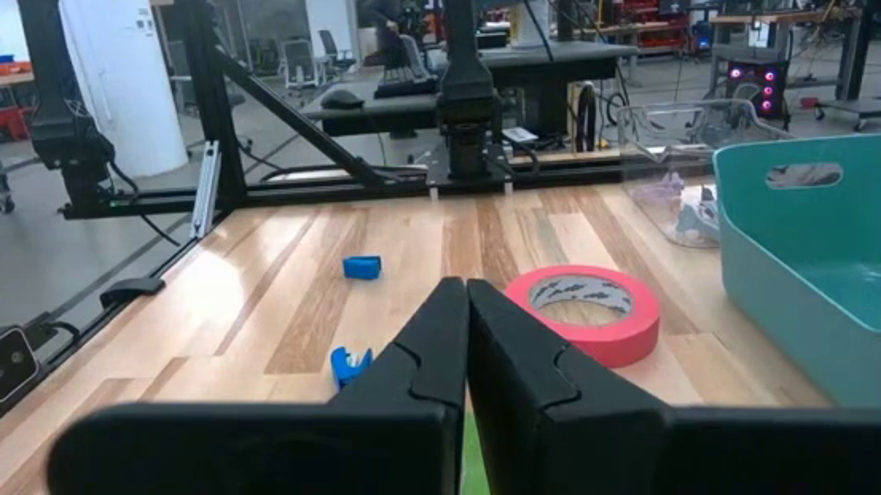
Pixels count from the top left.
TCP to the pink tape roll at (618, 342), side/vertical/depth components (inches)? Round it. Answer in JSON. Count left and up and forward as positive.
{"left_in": -5, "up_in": -6, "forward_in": 8}
